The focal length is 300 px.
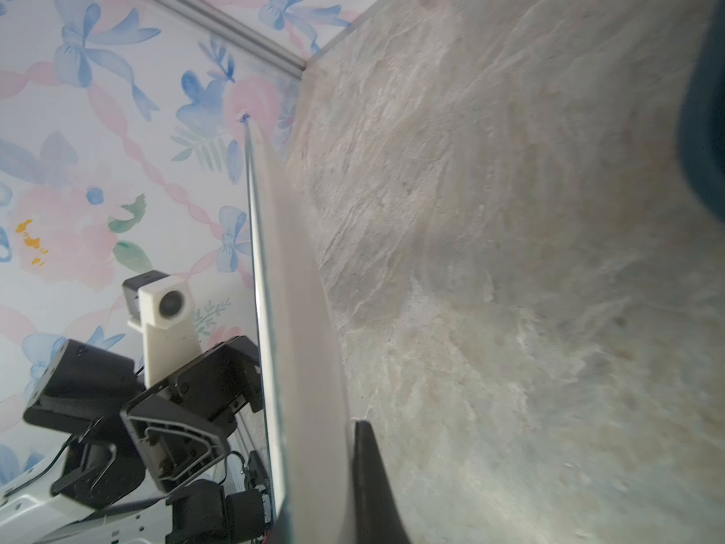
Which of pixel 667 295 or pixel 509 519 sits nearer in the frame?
pixel 667 295

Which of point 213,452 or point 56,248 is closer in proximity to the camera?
point 213,452

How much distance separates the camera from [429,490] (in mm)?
274

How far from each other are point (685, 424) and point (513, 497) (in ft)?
0.36

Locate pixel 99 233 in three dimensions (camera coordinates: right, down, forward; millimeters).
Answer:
(-502, -68, 532)

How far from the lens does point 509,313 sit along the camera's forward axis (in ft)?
0.80

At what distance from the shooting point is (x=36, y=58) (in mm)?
447

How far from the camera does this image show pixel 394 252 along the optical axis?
35.0 centimetres

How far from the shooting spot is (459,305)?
278mm

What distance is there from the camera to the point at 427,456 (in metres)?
0.28

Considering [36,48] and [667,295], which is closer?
[667,295]

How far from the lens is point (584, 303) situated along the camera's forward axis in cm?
20.9

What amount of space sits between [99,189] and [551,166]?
2.277ft

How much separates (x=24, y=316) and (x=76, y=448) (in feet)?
1.28

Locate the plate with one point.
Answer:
(292, 330)

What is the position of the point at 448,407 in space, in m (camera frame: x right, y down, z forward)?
(0.072, 0.109, 0.271)

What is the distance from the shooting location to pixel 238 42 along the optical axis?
0.61 meters

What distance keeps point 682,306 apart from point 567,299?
0.05 m
